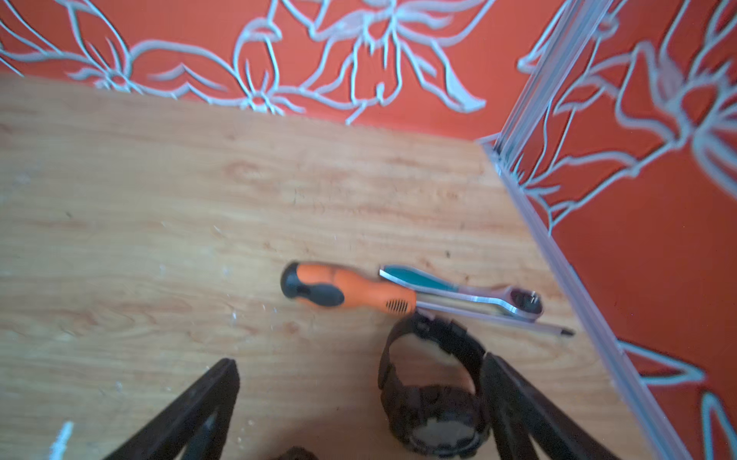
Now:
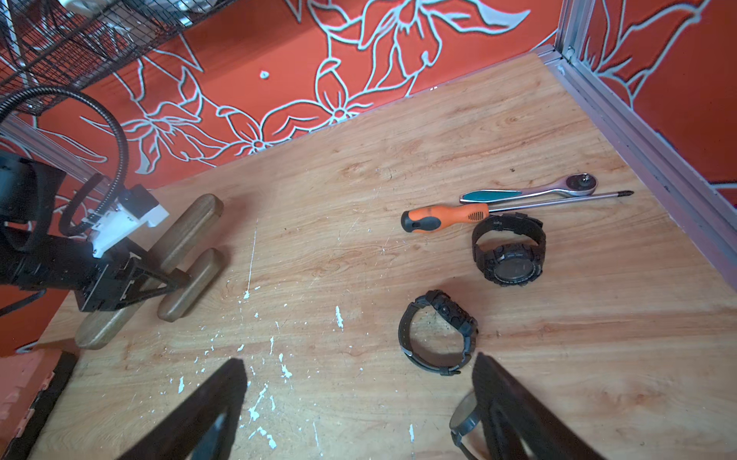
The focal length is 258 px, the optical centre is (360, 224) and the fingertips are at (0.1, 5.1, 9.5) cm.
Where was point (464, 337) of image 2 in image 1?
out of view
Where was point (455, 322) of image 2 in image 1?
out of view
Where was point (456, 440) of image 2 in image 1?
out of view
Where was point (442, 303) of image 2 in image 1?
out of view
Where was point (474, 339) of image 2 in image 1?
out of view
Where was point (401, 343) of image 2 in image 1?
out of view
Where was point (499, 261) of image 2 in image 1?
[427, 419]
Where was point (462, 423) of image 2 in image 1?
out of view
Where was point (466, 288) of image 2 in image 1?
[352, 440]
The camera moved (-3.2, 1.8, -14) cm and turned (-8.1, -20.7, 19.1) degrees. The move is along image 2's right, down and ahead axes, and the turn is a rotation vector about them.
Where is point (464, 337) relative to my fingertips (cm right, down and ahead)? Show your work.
In image 1: out of view, so can't triangulate
Estimated depth ~ 24.5 cm
Right of the camera ~ 9.9 cm
Down from the camera ~ 10.0 cm
From the fingertips = (right, down, depth) - fingertips = (9.9, 10.0, 24.5) - (0.1, 5.1, 9.5) = (9.8, 4.9, 15.0) cm
If I closed now, would that point be between the fingertips? no
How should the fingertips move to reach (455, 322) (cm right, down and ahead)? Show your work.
In image 1: out of view, so can't triangulate
Estimated depth ~ 24.5 cm
Right of the camera ~ 9.1 cm
Down from the camera ~ 8.8 cm
From the fingertips = (right, down, depth) - fingertips = (9.1, 8.8, 24.5) - (0.1, 5.1, 9.5) = (9.0, 3.7, 15.0) cm
If I closed now, would that point be between the fingertips? no
